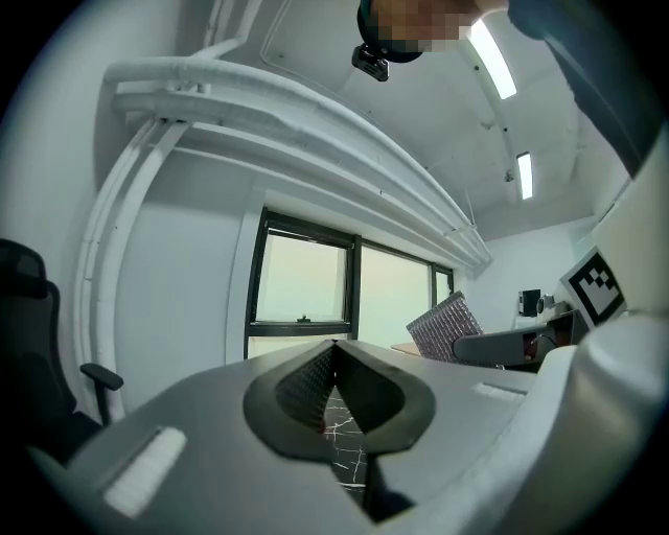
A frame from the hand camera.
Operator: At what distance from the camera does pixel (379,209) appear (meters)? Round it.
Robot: 1.4 metres.
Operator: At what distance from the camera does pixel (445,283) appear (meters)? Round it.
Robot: 2.7 metres.
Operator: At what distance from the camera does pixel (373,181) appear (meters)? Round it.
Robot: 1.0 metres.
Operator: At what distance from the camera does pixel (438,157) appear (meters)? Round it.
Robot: 1.8 metres.
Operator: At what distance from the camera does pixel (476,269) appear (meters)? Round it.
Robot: 2.9 metres.
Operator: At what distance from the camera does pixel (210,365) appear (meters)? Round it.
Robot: 0.6 metres.
